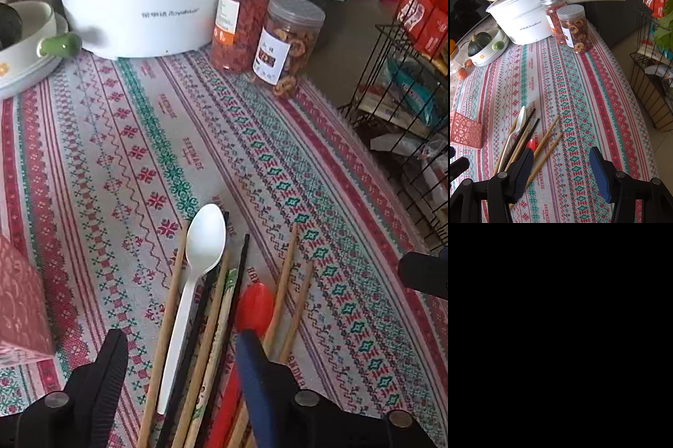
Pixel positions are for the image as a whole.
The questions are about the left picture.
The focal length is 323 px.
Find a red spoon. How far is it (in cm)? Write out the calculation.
Pixel: (254, 308)
Edge pixels: (237, 304), (273, 312)
Apparent size = sqrt((273 - 237)**2 + (312 - 304)**2) = 37 px
Actual size ~ 2.8 cm
Distance from the camera = focal length * actual size / apparent size = 323 * 2.8 / 37 = 24.4 cm
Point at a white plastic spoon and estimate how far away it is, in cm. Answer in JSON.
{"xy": [206, 238], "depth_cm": 25.2}
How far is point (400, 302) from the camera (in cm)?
24.6
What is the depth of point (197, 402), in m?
0.21
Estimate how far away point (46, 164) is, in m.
0.28
